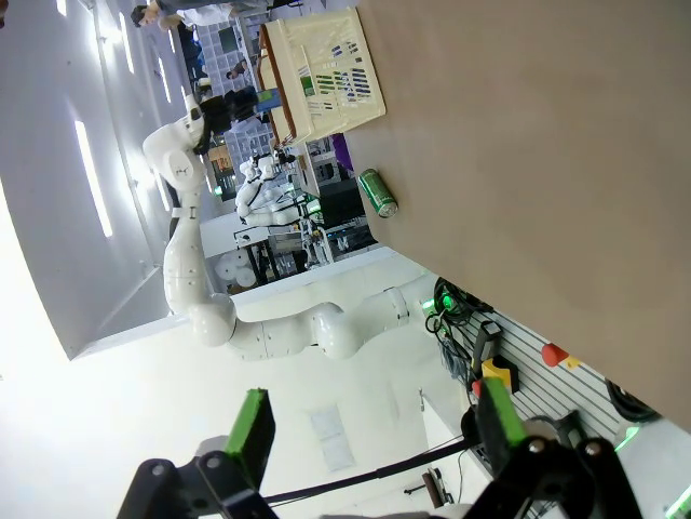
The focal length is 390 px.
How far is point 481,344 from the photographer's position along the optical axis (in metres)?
0.871

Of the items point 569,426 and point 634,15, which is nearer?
point 634,15

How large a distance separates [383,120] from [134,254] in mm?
3179

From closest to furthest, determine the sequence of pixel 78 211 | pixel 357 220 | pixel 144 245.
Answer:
pixel 78 211, pixel 357 220, pixel 144 245

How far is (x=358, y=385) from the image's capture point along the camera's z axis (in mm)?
2172

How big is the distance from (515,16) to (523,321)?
41.1 cm

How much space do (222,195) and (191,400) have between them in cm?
584.1

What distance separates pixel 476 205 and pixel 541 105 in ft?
0.742

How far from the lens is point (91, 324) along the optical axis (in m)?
2.135

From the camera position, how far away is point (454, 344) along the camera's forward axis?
3.323 ft

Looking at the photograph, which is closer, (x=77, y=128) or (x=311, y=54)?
(x=311, y=54)

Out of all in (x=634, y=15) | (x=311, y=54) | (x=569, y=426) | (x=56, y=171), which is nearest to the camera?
(x=634, y=15)

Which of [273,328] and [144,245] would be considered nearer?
[273,328]

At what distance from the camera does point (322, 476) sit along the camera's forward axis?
234.9cm

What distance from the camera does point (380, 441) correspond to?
2.346 metres

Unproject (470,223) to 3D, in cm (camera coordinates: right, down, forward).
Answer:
(20.2, -7.2, 60.2)

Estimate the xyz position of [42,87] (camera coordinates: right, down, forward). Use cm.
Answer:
(-219.9, -131.8, 198.6)

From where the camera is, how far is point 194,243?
36.25 inches

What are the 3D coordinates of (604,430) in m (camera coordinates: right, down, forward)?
(0.452, 0.283, 0.529)

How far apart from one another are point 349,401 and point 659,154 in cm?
215.3

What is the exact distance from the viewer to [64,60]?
2.337 meters

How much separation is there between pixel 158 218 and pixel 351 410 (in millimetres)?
3330

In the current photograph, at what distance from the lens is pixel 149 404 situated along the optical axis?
1873 millimetres
